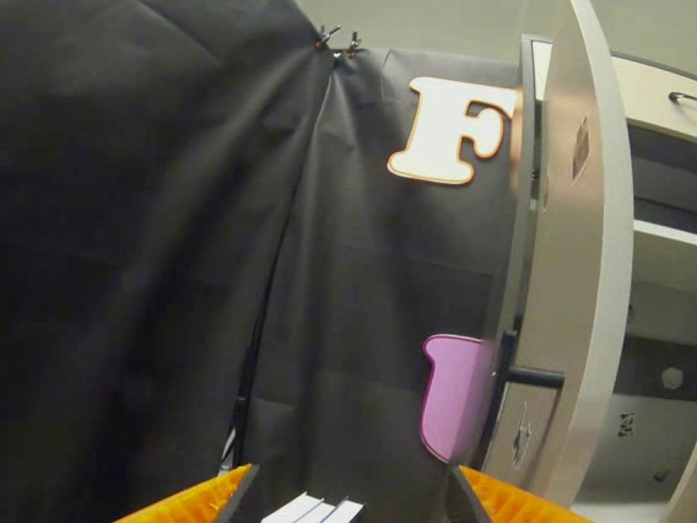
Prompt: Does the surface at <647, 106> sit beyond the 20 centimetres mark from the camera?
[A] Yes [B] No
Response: [A]

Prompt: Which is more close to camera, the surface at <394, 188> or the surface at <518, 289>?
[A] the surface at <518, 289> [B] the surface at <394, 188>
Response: [A]

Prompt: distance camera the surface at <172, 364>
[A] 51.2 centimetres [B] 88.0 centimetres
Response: [A]

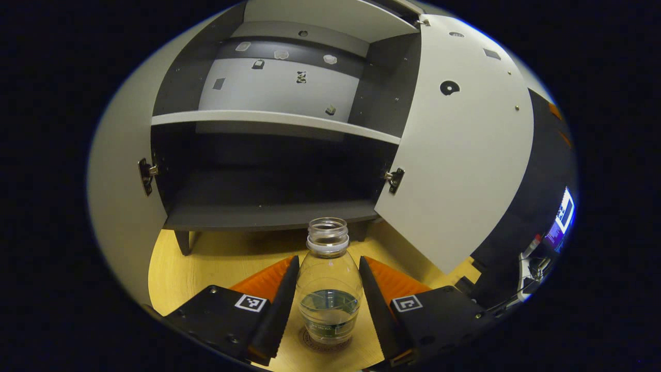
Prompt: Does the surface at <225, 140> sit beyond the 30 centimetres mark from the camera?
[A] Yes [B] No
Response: [A]

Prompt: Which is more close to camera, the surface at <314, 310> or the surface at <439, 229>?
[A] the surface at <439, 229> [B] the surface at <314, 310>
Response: [B]

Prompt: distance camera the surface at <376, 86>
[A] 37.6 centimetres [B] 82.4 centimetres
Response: [A]

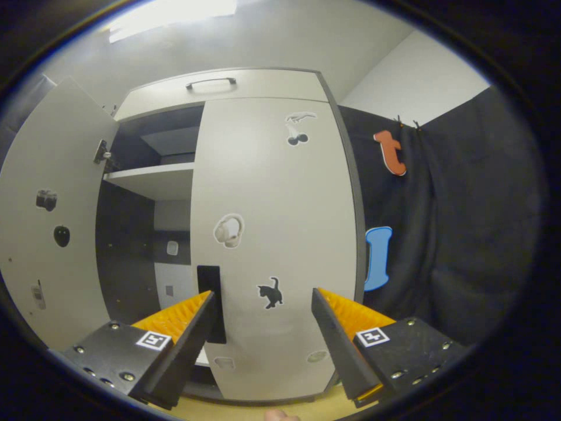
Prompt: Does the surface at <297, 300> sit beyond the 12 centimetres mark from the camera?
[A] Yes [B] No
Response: [A]

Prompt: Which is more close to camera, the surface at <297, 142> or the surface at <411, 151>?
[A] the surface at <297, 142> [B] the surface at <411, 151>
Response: [A]

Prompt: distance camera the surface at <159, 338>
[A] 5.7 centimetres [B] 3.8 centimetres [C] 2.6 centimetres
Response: [A]

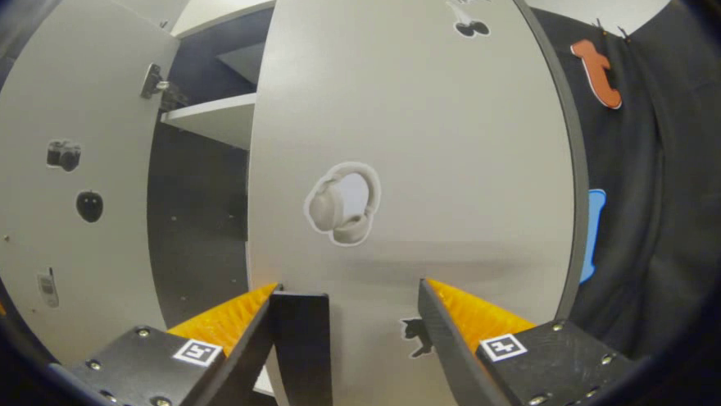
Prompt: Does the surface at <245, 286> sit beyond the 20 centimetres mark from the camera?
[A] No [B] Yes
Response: [B]

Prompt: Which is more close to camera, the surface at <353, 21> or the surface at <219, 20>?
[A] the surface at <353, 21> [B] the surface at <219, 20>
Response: [A]

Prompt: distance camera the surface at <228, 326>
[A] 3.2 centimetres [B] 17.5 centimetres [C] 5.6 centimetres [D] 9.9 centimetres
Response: [D]

